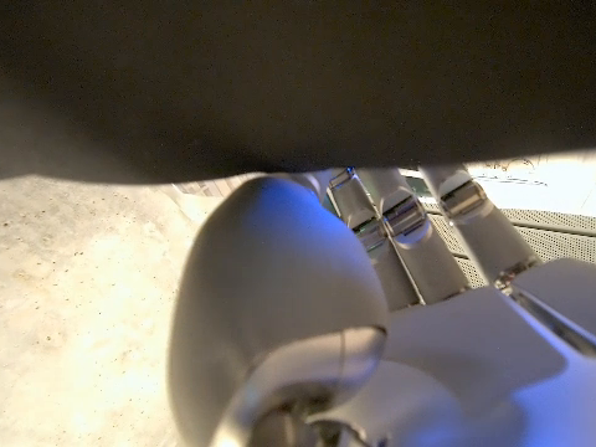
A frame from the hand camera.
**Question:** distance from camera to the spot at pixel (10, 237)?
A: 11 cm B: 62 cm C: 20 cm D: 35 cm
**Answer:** B

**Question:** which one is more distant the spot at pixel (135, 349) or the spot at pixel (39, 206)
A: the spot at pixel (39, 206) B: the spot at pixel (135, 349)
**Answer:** B

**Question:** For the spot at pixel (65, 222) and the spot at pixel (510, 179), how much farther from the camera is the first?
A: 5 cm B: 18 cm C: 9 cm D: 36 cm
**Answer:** D

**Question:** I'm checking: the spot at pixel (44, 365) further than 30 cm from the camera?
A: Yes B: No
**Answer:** A

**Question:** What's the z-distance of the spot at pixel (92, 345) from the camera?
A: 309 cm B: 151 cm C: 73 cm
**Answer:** C

